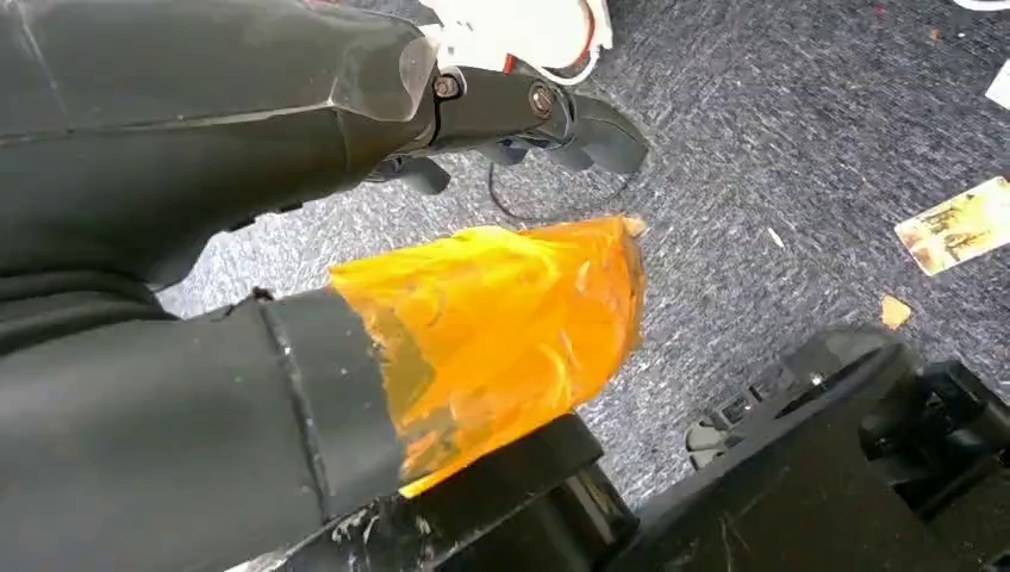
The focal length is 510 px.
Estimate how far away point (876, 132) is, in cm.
51.8
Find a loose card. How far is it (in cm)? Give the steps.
Position in the image: (958, 224)
Edge pixels: (948, 199), (976, 256)
Size in the image = √((976 − 948)² + (256 − 199)²) = 64 px
Actual size ≈ 5.9 cm
Distance from the camera = focal length × actual size ÷ size in the image = 510 × 5.9 ÷ 64 = 47.0 cm
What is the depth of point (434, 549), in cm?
10.0
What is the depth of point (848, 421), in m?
0.14
